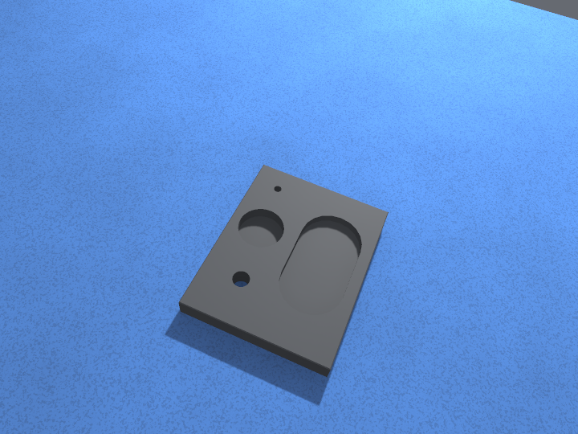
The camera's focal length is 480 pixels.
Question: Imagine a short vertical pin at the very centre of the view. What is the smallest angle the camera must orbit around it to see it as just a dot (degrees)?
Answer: 36 deg

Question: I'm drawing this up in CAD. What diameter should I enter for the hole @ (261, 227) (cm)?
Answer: 3 cm

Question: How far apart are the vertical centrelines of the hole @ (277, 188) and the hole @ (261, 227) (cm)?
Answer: 3 cm

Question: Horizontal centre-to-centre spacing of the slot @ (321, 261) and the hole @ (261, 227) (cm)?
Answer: 4 cm

